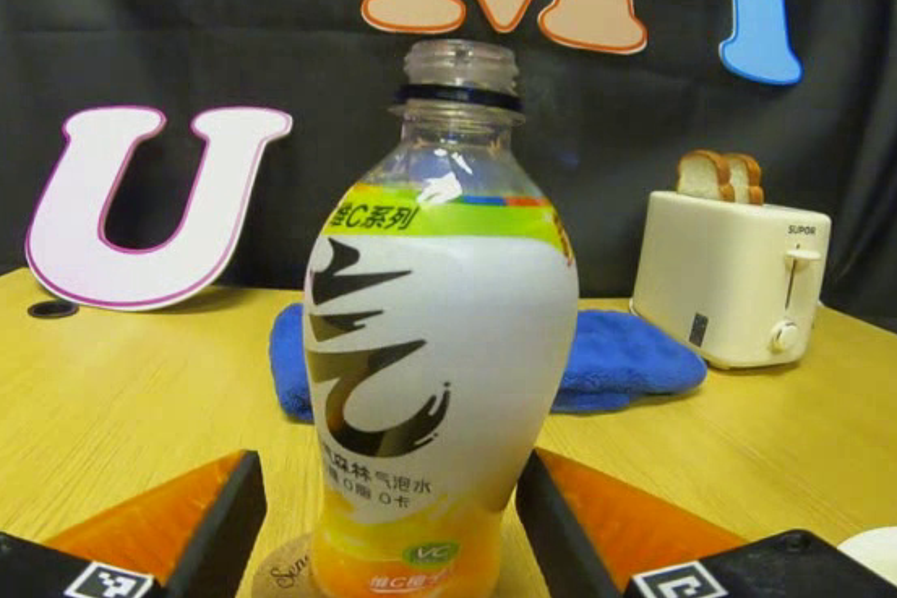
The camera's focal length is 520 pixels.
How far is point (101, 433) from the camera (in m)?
0.250
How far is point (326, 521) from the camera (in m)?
0.120
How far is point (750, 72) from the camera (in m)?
0.568
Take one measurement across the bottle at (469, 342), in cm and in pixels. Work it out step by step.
Real size ≈ 5.5 cm
Opposite edges: (304, 342), (571, 342)
Size in the image = 571 - 304 = 267 px
